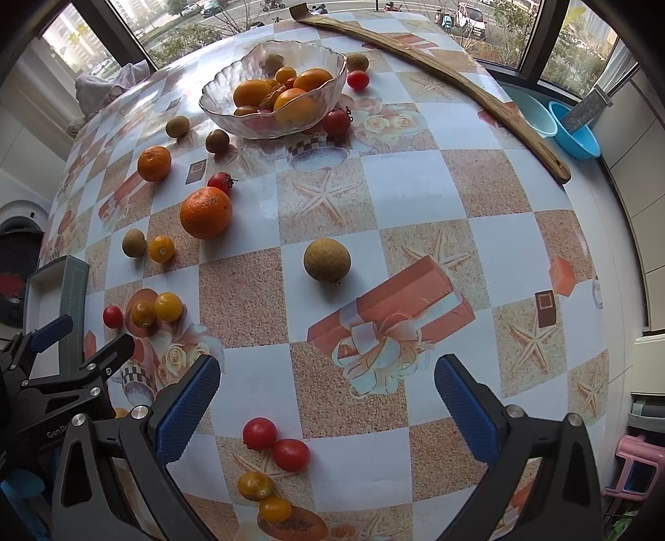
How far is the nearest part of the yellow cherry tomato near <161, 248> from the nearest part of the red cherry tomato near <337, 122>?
14.7 cm
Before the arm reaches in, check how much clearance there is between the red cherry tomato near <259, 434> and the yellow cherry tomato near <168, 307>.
8.7 cm
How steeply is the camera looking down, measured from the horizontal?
74 deg
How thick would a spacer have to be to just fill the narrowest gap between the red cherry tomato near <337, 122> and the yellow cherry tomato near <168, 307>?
16.7 cm
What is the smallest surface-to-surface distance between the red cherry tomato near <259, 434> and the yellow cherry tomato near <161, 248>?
13.2 cm
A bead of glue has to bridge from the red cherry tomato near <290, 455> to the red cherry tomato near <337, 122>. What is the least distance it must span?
21.5 cm
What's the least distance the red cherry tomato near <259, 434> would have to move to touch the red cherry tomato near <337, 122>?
20.6 cm
